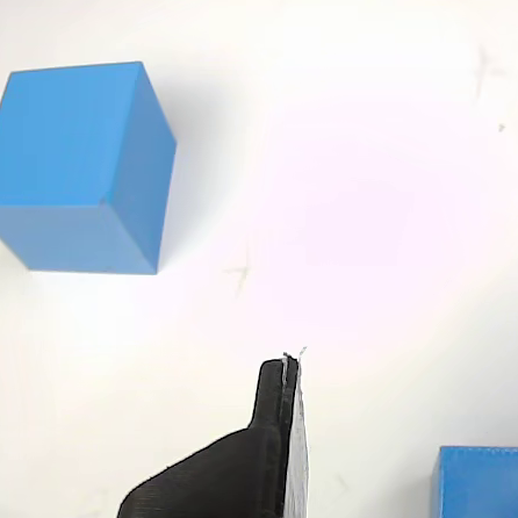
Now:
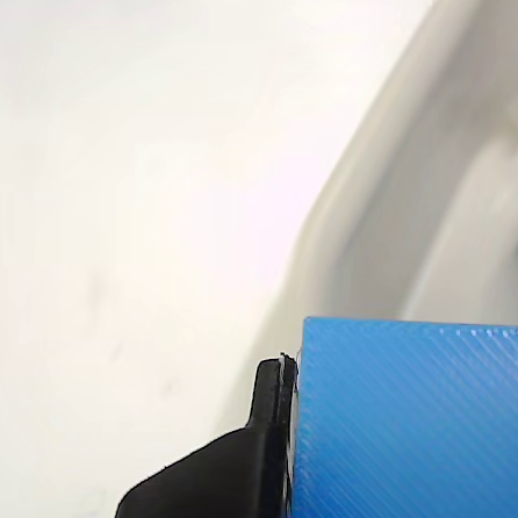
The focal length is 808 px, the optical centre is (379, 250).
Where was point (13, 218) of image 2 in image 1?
[392, 0]
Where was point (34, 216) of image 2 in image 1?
[418, 3]
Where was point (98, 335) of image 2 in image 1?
[477, 129]
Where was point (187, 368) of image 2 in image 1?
out of view
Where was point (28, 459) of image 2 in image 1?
[364, 237]
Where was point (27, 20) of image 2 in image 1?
out of view
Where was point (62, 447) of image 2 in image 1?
[410, 232]
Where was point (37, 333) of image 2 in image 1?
[406, 112]
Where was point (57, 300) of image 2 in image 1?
[435, 85]
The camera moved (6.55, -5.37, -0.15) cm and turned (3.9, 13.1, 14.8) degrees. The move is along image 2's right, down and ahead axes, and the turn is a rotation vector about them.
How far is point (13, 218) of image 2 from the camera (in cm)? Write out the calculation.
Match in image 1: (392, 0)
Lens distortion: too large to triangulate
Estimated depth: about 29.6 cm
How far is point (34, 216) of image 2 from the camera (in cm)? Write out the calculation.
Match in image 1: (418, 3)
Lens distortion: too large to triangulate
Estimated depth: about 29.7 cm
